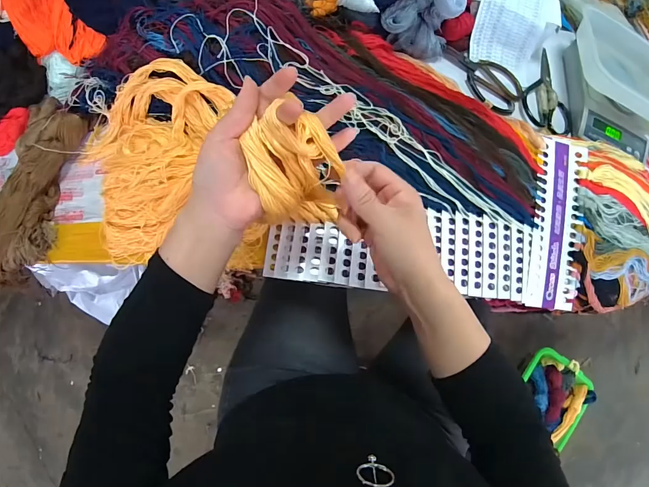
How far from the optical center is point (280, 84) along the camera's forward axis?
0.270 metres

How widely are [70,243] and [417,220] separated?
20.41 inches

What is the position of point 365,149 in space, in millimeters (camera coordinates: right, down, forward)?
(50, -123, 485)

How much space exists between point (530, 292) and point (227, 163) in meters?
0.413

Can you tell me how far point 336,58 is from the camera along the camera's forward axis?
50.2cm

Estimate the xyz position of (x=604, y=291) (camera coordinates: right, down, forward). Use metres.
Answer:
(0.440, 0.063, 0.483)

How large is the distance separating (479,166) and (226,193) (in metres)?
0.329

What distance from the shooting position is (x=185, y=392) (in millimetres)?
1089

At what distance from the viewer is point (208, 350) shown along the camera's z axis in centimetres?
111.1

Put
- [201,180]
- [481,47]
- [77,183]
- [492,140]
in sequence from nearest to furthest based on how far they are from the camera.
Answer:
[201,180] → [492,140] → [77,183] → [481,47]

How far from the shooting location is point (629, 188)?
1.504 ft

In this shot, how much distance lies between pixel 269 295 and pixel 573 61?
766 mm

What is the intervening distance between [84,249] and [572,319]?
1.481 meters

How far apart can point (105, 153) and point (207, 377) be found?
2.647 ft

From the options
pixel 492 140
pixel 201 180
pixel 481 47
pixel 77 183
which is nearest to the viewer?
pixel 201 180

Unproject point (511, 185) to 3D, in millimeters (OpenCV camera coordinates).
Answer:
(245, -84, 464)

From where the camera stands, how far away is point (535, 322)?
3.810 ft

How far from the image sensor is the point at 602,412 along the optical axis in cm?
118.3

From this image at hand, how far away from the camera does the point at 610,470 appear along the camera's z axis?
113.9 centimetres

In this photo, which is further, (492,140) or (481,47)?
(481,47)

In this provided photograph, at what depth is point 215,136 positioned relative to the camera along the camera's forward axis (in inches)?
11.53

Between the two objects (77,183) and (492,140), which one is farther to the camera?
(77,183)
